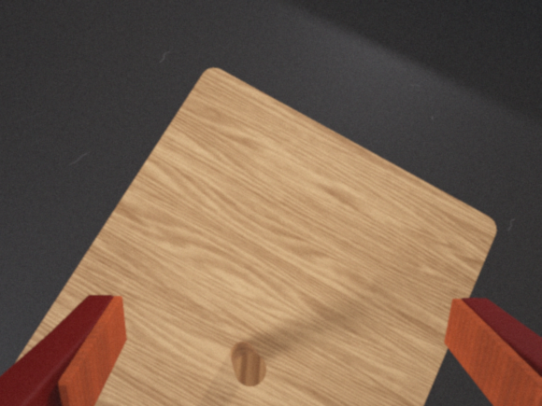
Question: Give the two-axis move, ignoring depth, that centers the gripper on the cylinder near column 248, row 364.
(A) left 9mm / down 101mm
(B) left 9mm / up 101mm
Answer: A

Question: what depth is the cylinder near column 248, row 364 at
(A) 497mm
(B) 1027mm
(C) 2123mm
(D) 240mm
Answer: D

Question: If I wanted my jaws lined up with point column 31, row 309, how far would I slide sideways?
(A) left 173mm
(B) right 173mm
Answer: A

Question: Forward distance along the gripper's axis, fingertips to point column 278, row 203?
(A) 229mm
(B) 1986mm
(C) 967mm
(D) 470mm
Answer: A

